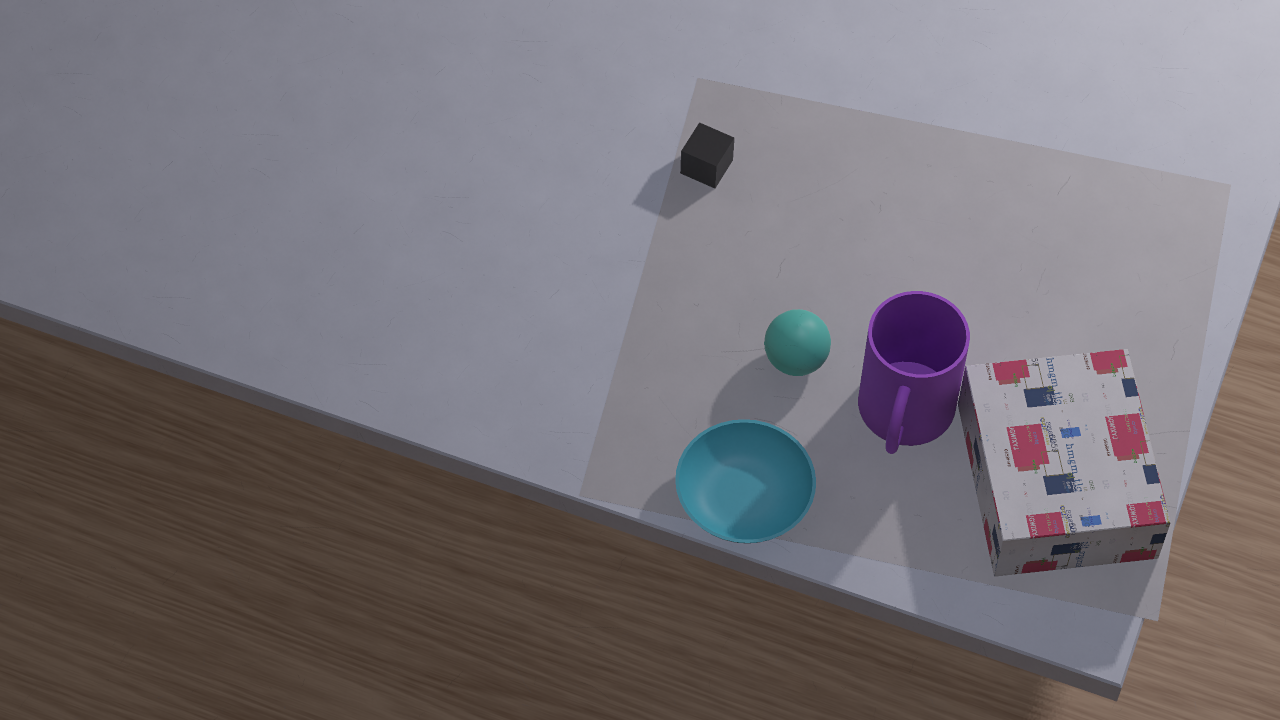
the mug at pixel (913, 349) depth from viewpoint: 2.6 metres
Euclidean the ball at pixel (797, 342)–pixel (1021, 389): 0.2 metres
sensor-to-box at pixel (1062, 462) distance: 2.5 metres
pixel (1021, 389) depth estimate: 2.5 metres
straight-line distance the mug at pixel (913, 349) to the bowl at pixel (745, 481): 0.2 metres
